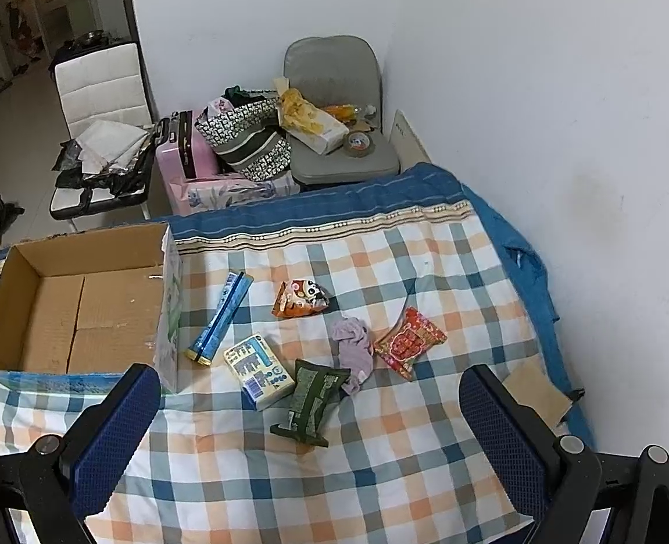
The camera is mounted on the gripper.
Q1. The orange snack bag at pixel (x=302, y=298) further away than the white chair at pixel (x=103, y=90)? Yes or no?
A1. No.

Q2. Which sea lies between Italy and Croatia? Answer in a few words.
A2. The Adriatic Sea

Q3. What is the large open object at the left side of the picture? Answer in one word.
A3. Box

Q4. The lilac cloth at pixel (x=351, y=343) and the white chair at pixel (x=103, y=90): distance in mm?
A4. 1360mm.

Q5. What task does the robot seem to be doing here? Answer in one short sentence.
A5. It seems to be packing the scattered items into the open container.

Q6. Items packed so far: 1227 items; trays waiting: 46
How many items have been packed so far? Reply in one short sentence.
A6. So far, 1227 items have been packed.

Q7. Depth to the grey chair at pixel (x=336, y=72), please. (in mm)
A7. 1241mm.

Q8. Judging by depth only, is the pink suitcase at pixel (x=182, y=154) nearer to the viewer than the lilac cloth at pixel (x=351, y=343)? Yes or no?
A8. No.

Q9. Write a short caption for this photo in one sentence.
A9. Two robot grippers reach over a checked cloth scattered with colourful packets.

